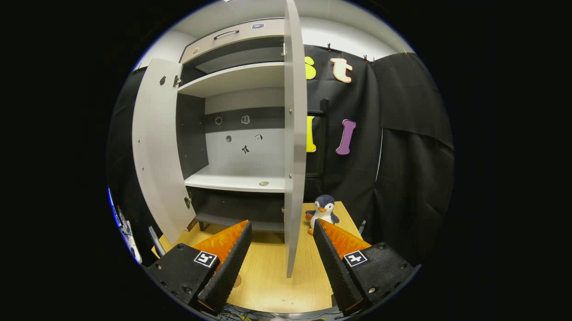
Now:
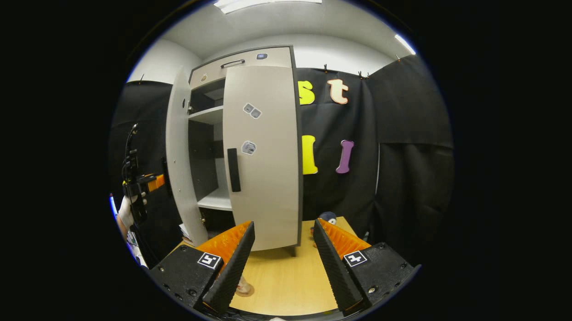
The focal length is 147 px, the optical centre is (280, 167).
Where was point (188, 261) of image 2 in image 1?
on the gripper
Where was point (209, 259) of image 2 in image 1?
on the gripper
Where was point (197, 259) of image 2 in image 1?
on the gripper
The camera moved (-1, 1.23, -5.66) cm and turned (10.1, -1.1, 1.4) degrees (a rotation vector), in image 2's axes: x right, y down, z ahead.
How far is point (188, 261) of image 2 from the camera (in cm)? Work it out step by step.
In image 1: it moves with the camera, so can't triangulate
Estimated depth: about 5.5 cm
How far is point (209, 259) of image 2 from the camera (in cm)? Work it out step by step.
In image 1: it moves with the camera, so can't triangulate
Estimated depth: about 6.3 cm
